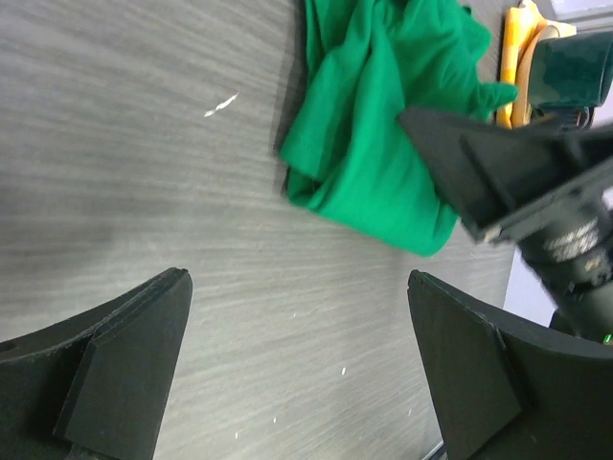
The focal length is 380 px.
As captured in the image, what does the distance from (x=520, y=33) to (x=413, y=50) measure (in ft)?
0.984

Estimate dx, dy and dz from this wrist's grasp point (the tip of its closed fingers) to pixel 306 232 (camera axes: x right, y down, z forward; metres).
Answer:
(0.003, -0.018, 0.109)

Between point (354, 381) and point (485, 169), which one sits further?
point (354, 381)

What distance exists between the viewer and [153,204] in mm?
176

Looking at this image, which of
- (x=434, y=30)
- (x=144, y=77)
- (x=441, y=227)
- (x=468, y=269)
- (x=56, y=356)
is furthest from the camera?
(x=468, y=269)

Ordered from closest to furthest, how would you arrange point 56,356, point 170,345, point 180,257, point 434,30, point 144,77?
point 56,356
point 170,345
point 144,77
point 180,257
point 434,30

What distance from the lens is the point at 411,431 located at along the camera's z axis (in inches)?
18.45

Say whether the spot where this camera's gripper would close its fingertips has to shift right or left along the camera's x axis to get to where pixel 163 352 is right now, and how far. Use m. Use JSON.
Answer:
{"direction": "left", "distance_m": 0.043}

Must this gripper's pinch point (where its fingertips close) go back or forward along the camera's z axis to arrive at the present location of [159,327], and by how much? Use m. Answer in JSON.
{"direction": "back", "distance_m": 0.034}

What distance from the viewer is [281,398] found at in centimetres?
26.9

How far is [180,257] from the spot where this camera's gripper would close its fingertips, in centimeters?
7.4

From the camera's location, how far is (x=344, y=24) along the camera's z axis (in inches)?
8.87

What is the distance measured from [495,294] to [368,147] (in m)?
0.532

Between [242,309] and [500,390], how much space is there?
0.552ft

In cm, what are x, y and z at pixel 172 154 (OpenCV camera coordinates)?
(-6.4, -3.7, 17.9)

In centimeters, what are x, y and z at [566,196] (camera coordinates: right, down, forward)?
(13.6, -1.8, 19.6)

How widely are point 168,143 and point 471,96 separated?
0.740 ft

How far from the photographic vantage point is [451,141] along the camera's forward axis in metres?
0.208

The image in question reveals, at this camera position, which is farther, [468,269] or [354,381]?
[468,269]

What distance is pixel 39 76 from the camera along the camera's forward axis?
0.445ft

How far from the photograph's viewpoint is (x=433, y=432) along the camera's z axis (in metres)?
0.532

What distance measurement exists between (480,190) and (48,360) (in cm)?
20.6

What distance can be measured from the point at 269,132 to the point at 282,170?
0.080 ft

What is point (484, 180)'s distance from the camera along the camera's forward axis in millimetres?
206

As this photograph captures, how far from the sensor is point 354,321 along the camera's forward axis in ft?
1.062

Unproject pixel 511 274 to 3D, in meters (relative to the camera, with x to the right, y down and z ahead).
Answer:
(0.387, 0.080, 0.707)

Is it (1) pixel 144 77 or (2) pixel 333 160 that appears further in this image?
(2) pixel 333 160
